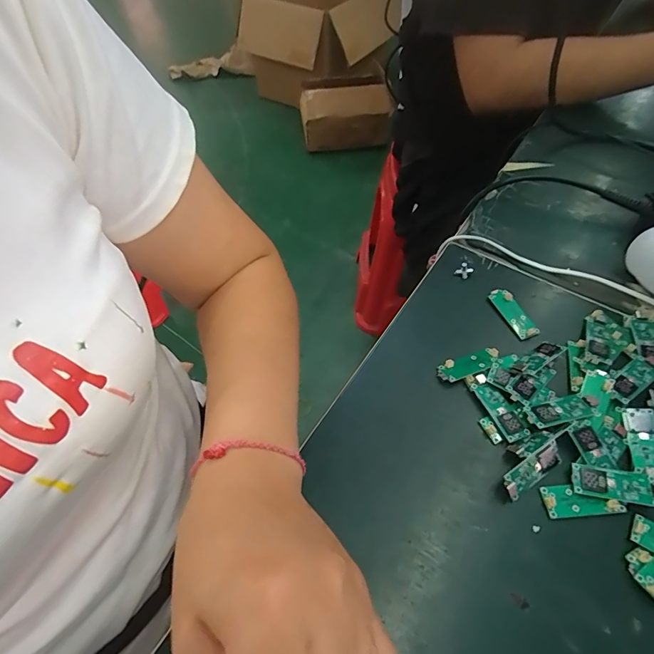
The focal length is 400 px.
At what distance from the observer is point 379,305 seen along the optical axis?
1.174 meters

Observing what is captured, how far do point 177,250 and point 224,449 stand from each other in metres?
0.133

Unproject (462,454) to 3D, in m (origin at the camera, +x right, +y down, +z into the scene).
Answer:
(0.094, 0.088, 0.278)

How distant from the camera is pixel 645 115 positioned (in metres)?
0.511

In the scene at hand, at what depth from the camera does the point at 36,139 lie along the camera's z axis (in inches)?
6.04

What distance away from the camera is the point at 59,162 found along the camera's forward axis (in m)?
0.162

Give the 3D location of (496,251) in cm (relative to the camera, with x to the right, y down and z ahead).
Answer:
(16.0, -7.1, 38.1)

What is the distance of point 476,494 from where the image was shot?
0.858 ft

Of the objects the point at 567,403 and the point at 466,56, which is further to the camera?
the point at 466,56

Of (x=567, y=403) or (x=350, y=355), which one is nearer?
(x=567, y=403)

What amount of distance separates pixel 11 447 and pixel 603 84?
28.24 inches

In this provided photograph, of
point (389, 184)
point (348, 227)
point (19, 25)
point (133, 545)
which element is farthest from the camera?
point (348, 227)

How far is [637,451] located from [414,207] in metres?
0.649

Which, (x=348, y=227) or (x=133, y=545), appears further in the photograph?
(x=348, y=227)

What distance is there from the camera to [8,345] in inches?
5.57

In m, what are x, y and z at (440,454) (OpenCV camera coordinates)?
(0.079, 0.088, 0.280)

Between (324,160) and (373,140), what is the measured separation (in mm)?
294

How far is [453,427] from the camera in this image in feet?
0.949

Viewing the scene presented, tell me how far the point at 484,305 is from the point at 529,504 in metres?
0.162

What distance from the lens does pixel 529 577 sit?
0.233 m

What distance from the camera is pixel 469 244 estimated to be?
1.283ft

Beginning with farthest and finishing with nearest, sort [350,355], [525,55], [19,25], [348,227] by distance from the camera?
[348,227], [350,355], [525,55], [19,25]

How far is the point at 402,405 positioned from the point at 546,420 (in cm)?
9.7
